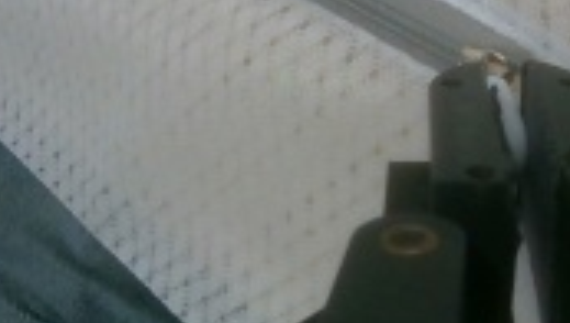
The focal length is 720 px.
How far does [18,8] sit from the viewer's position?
0.777ft

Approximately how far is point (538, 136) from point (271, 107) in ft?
0.341

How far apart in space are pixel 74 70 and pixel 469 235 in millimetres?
169

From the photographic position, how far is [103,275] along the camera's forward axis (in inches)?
11.24

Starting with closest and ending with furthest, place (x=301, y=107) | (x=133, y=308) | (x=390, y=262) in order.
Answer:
(x=390, y=262), (x=301, y=107), (x=133, y=308)

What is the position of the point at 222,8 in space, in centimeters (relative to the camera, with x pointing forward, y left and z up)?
(19.4, 1.6, 4.1)

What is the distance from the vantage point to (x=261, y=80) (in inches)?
7.25

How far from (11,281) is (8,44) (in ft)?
0.353

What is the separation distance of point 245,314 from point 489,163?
11.4 cm

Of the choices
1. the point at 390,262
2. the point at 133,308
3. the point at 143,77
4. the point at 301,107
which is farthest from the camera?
the point at 133,308

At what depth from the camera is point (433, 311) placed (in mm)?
61

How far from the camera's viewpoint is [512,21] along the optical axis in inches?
6.09

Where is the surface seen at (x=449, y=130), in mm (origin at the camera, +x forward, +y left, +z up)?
(87, -20, 4)

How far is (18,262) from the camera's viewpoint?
0.307 metres

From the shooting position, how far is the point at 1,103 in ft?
0.787

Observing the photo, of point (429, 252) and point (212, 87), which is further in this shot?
point (212, 87)

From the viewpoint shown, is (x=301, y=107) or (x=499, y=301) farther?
(x=301, y=107)

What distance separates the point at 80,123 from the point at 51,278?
3.81 inches

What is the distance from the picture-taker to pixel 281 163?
0.181 m

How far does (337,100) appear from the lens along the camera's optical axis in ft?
0.565

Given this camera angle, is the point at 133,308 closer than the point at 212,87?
No

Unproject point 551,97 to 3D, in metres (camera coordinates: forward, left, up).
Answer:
(0.089, -0.035, 0.008)

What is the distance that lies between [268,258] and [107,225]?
5.3 centimetres
